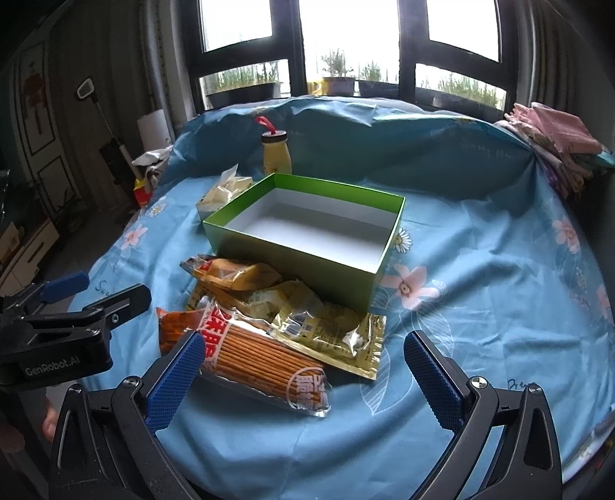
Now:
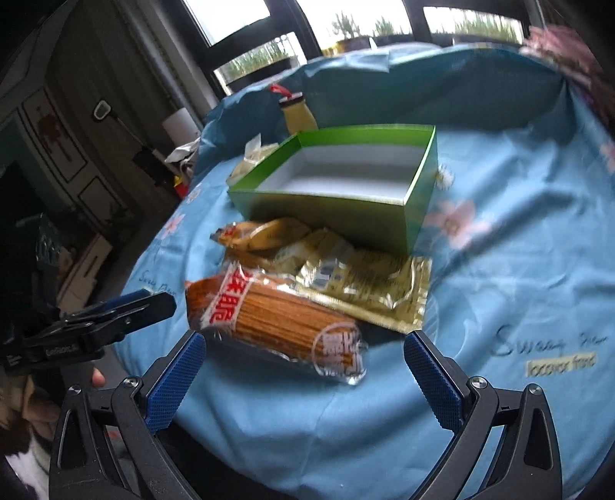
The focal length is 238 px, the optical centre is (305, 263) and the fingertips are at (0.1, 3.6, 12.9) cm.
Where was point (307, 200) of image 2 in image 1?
[283, 250]
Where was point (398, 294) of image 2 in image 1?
[358, 345]
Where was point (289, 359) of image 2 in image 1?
[266, 395]
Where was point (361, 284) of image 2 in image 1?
[328, 335]
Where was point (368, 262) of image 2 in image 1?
[333, 315]
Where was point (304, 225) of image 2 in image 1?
[276, 272]
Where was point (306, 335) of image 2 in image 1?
[282, 376]
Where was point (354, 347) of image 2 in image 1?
[321, 387]
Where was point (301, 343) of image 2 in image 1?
[277, 382]
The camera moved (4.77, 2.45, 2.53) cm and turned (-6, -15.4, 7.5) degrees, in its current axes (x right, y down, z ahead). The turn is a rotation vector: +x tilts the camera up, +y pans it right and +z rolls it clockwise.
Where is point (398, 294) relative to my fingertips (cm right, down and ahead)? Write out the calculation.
Match in image 1: (358, 345)
Lens distortion: small
With the camera's turn undone = (358, 345) rotated by (6, 15.4, -7.5) degrees = (438, 313)
Shift in x = 438 - 398 = 40 px
Pixels from centre = 438 - 305 = 133 px
Depth = (focal length · move right - pixels from centre · move ahead) / shift = (238 · 4.77 - 133 · 2.53) / 40 = (1135.26 - 336.49) / 40 = 798.77 / 40 = 20.0 cm
Right of the camera ≈ 8.4 cm
Down from the camera ≈ 2.8 cm
Offset = (right, down, depth) - fingertips = (8.4, 2.8, 20.0) - (0.1, 3.6, 12.9) = (8.3, -0.8, 7.1) cm
Between the fingers? no
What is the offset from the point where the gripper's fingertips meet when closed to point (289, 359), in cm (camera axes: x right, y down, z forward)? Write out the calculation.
Match in image 1: (266, 395)
Lens distortion: noticeable, but triangulation still works here
With the camera's turn undone = (266, 395) rotated by (6, 15.4, -7.5) degrees = (346, 364)
Shift in x = 346 - 289 = 57 px
Pixels from centre = 346 - 305 = 41 px
Depth = (focal length · move right - pixels from centre · move ahead) / shift = (238 · 4.77 - 41 · 2.53) / 57 = (1135.26 - 103.73) / 57 = 1031.53 / 57 = 18.1 cm
Right of the camera ≈ -1.3 cm
Down from the camera ≈ 7.8 cm
Offset = (right, down, depth) - fingertips = (-1.3, 7.8, 18.1) - (0.1, 3.6, 12.9) = (-1.4, 4.2, 5.2) cm
Between the fingers? no
